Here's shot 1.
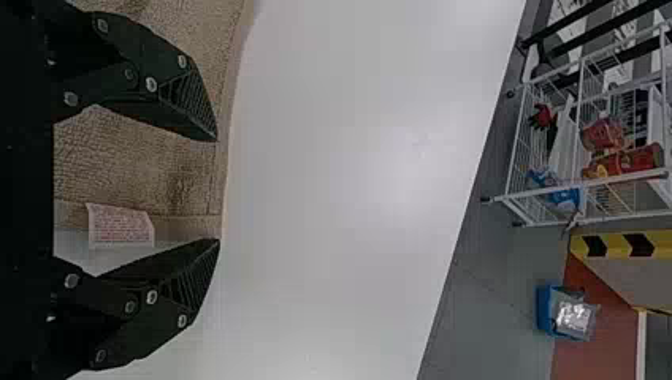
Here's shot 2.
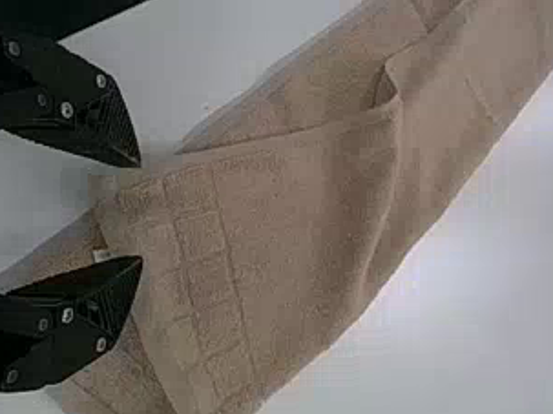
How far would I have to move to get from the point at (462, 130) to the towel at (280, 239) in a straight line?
0.23 m
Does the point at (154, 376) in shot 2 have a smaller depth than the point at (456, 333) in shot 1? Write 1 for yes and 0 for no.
1
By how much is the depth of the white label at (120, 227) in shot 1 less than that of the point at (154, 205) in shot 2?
0.06 m
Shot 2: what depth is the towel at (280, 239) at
0.28 m
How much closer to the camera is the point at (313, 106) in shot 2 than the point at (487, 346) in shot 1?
1.15 m
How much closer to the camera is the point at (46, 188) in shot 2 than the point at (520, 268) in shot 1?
1.45 m
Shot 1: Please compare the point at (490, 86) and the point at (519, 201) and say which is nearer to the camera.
the point at (490, 86)
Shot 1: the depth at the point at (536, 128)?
1.69 m
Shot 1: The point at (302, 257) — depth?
0.23 m
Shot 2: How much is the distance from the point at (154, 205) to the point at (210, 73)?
0.10 m
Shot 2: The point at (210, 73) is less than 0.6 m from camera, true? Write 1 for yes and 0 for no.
1
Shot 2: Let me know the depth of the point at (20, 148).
0.21 m
